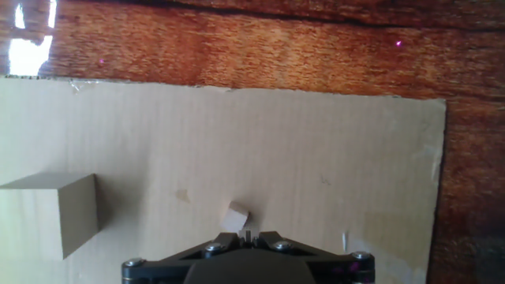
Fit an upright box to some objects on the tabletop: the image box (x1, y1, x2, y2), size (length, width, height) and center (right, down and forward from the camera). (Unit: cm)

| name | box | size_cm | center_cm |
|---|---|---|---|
| small wooden cube | [221, 202, 249, 233] | [2.5, 2.0, 2.2] | [-1.6, 7.1, 34.2] |

